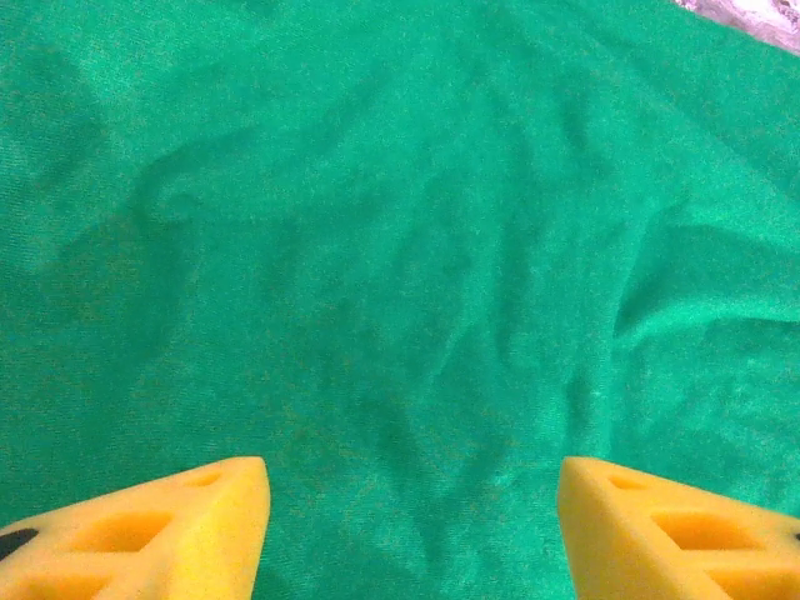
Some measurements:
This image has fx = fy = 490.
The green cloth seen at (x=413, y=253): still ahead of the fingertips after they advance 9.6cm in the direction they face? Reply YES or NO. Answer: NO.
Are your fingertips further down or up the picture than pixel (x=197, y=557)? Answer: Up.
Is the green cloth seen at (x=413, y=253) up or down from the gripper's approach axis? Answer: Up.
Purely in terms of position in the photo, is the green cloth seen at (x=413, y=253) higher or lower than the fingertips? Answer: Higher.
